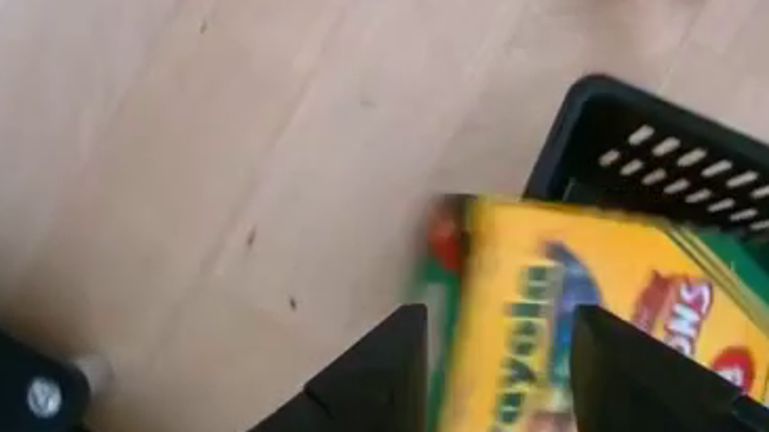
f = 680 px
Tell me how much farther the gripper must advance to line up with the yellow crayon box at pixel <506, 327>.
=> Around 0.05 m
